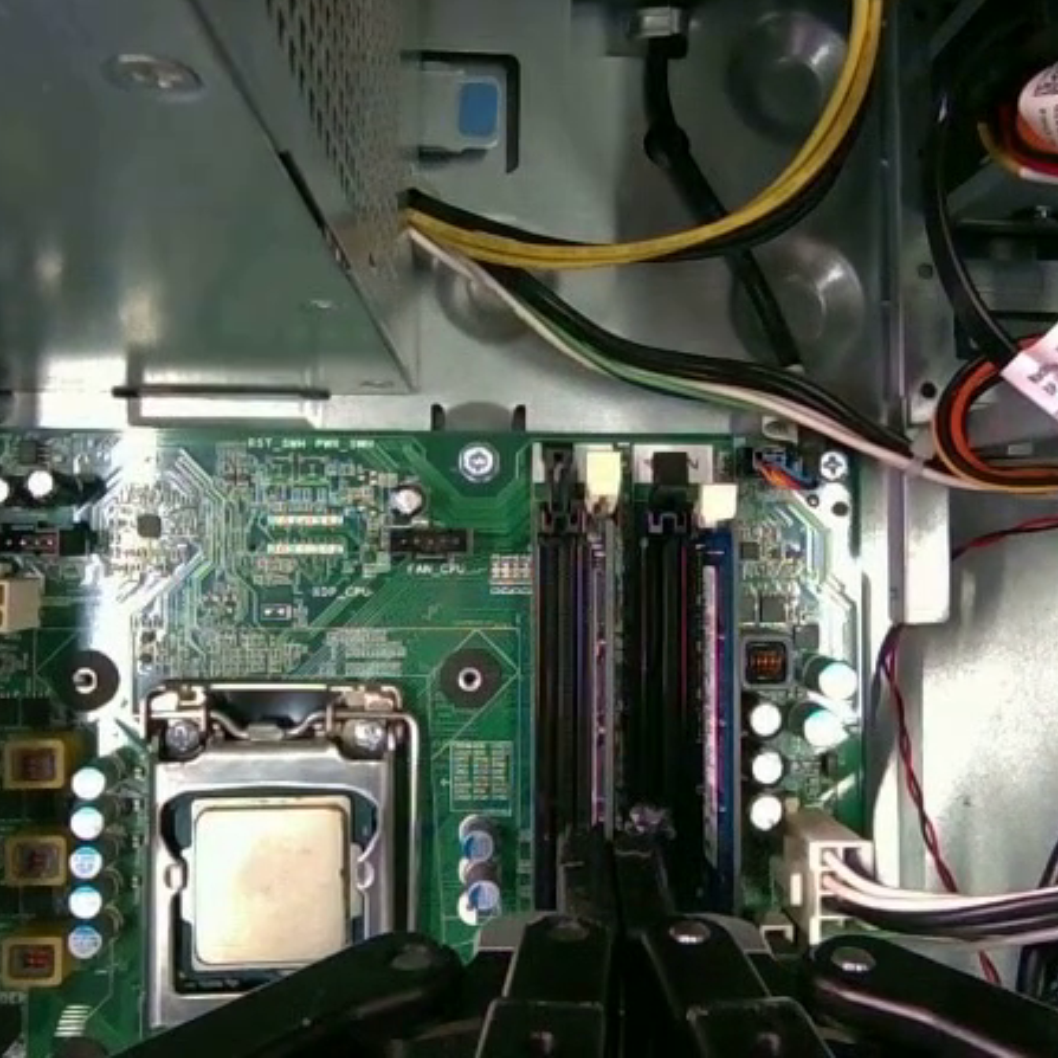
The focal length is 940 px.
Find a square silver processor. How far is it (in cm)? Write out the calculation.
Location: (273, 862)
Endpoints: (187, 885), (350, 882)
Apparent size = sqrt((350 - 187)^2 + (885 - 882)^2) = 163 px
Actual size: about 3.1 cm
Depth = focal length * actual size / apparent size = 940 * 3.1 / 163 = 17.9 cm
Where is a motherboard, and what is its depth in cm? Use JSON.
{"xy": [178, 713], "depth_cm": 18.1}
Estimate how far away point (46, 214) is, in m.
0.09
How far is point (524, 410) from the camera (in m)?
0.20
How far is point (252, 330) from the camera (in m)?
0.14
